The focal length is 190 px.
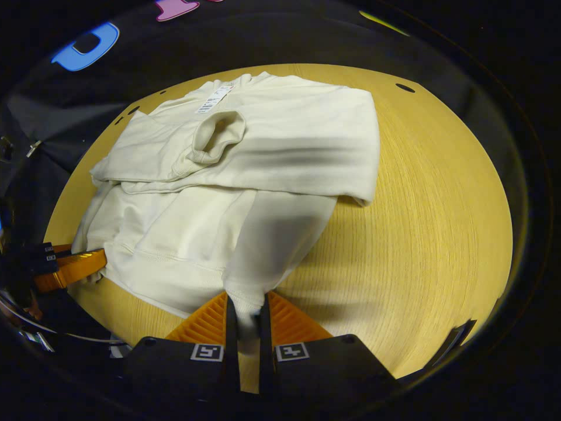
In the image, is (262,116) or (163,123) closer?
(262,116)

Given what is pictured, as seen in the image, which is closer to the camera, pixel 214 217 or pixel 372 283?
pixel 372 283

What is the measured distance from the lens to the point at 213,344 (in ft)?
0.193

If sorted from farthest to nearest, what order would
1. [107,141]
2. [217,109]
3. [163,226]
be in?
[107,141] > [217,109] > [163,226]

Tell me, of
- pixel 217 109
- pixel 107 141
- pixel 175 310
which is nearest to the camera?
pixel 175 310

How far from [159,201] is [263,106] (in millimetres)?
213

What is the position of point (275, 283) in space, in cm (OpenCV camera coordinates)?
(-0.2, 6.3, 13.6)

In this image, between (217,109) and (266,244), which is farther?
(217,109)

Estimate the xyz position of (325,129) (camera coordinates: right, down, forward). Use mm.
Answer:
(55, -104, 195)

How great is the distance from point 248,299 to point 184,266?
72 mm

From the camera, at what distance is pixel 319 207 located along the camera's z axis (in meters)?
0.159

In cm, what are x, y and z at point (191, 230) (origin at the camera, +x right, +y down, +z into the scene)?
(-8.4, 2.1, 16.5)

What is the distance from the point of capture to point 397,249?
5.80 inches

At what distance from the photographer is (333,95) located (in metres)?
0.234

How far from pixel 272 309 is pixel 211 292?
5.9cm

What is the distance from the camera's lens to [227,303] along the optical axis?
0.363ft

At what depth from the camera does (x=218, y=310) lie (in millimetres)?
104

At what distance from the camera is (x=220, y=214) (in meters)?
0.173

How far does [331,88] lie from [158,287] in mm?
403

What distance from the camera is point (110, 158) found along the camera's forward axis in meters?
0.220

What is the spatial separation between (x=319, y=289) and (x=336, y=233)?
0.056 metres

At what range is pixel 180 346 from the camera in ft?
0.170

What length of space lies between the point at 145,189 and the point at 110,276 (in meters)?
0.140
